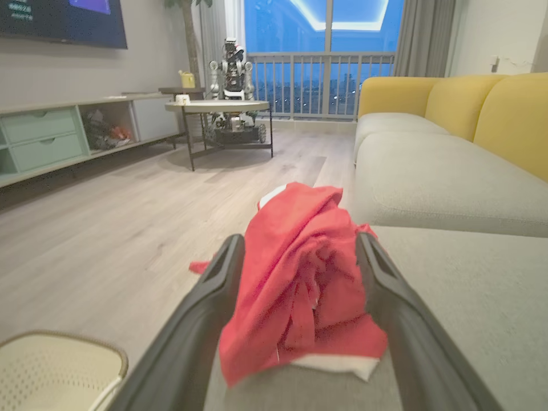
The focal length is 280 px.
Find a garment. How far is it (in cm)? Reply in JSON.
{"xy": [303, 285], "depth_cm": 24.4}
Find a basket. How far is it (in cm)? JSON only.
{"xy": [30, 371], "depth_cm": 58.5}
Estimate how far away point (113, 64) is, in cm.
213.8
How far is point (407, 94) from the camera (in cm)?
231.3
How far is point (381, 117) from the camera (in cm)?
208.2
